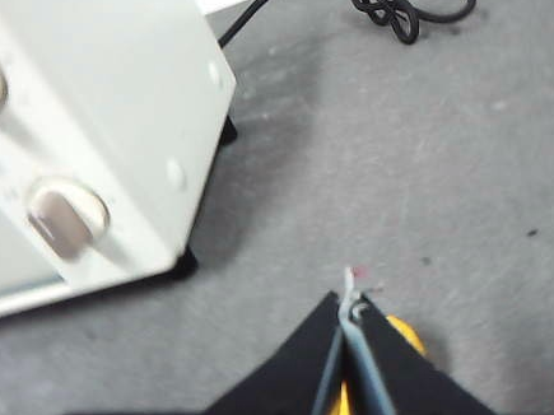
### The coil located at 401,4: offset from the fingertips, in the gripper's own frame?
45mm right, then 46mm up, then 397mm forward

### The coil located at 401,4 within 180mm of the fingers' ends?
no

